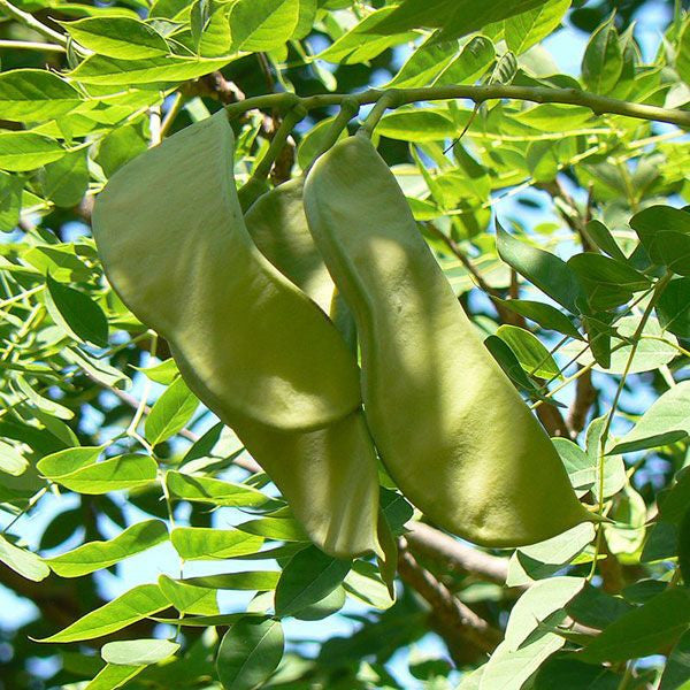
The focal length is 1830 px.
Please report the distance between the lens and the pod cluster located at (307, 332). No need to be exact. 0.60m
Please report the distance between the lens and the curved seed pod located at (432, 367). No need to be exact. 0.59m
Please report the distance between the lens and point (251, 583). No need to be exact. 0.77m
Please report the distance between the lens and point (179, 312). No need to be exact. 0.60m
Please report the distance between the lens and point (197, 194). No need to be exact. 0.61m
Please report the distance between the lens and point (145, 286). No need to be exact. 0.61m
